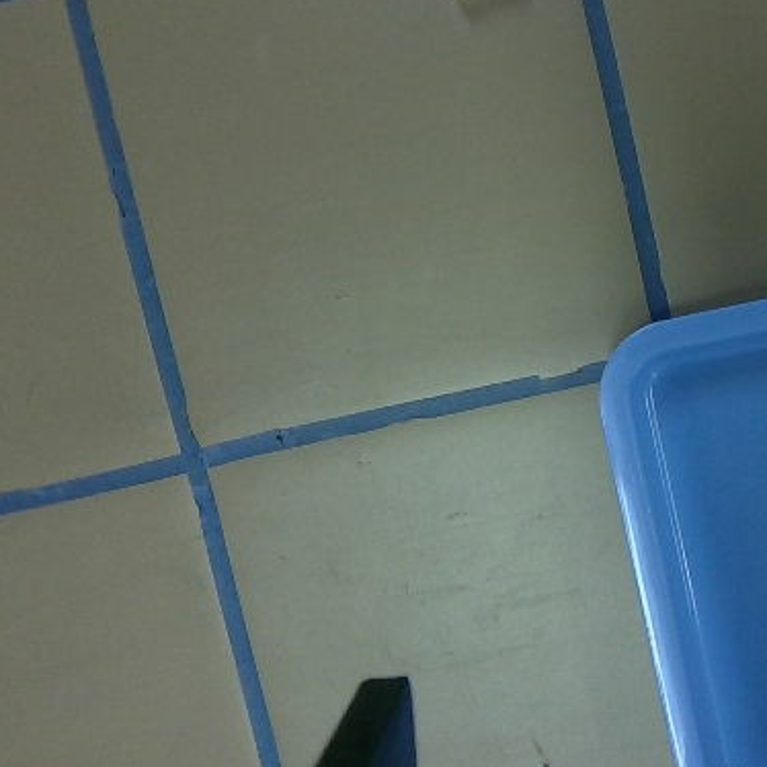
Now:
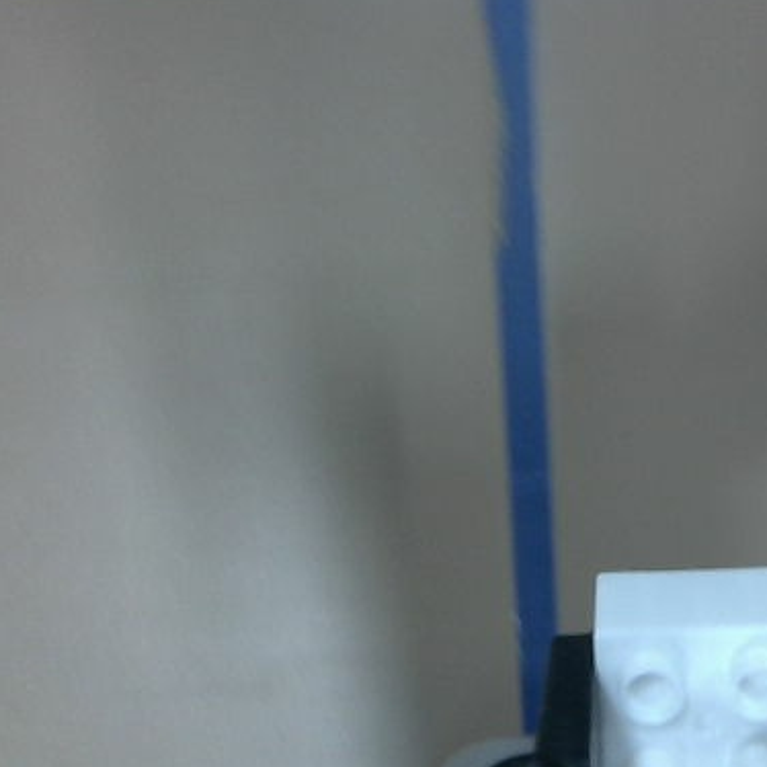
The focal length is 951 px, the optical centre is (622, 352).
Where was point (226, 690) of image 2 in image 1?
[479, 255]
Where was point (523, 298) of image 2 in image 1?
[594, 26]
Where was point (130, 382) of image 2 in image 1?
[419, 99]
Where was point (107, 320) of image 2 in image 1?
[407, 71]
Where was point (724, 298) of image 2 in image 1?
[688, 9]
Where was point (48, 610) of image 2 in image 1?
[389, 224]
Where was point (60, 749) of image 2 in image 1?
[400, 302]
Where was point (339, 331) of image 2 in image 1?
[512, 57]
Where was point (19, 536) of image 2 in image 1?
[373, 187]
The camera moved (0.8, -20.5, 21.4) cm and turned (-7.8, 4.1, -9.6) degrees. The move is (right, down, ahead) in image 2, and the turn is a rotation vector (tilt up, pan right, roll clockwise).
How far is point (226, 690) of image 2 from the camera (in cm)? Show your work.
In image 1: (479, 255)
Lens distortion: small
Without the rotation = (479, 255) rotated by (7.8, -4.1, 9.6) degrees = (434, 90)
Disparity in y = 90 − 690 = -600 px
Pixels from centre = 90 − 352 = -262 px
Depth = (focal length × move down − pixels from centre × move ahead) / disparity = (951 × (-20.5) − (-262) × 21.4) / (-600) = (-19495.5 − (-5606.8)) / (-600) = -13888.7 / (-600) = 23.1 cm
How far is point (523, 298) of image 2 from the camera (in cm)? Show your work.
In image 1: (594, 26)
Lens distortion: small
Without the rotation = (594, 26) rotated by (7.8, -4.1, 9.6) degrees = (592, -133)
Disparity in y = -133 − 298 = -431 px
Pixels from centre = -133 − 352 = -485 px
Depth = (focal length × move down − pixels from centre × move ahead) / disparity = (951 × (-20.5) − (-485) × 21.4) / (-431) = (-19495.5 − (-10379)) / (-431) = -9116.5 / (-431) = 21.2 cm
